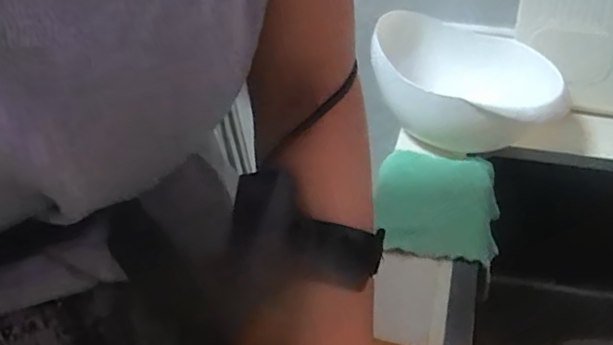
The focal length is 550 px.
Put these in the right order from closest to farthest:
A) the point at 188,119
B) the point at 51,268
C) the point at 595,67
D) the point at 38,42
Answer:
the point at 38,42 < the point at 188,119 < the point at 51,268 < the point at 595,67

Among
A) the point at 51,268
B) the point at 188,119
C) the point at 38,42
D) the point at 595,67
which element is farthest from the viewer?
the point at 595,67

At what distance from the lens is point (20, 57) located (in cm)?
20.8

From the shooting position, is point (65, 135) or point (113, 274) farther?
point (113, 274)

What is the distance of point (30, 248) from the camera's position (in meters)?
0.326

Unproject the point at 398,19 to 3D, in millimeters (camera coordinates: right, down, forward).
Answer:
(104, -168, 611)

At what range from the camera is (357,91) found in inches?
14.49

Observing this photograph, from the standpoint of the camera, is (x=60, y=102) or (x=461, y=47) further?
(x=461, y=47)

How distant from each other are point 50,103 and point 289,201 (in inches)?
5.57

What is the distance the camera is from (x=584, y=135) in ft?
1.944

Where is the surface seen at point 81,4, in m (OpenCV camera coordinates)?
(-0.074, -0.057, 0.210)

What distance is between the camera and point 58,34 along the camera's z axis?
21.1cm

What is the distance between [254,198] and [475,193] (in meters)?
0.274

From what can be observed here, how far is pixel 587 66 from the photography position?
588mm

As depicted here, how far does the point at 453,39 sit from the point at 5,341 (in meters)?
0.475

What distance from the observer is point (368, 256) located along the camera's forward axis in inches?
13.38

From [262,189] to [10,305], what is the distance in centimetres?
13.9

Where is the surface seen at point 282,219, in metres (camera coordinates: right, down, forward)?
(-0.012, 0.027, 0.325)

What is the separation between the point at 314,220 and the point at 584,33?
429 millimetres

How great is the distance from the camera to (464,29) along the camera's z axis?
0.593m

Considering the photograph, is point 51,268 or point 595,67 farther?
point 595,67

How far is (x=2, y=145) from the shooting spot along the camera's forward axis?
217 mm
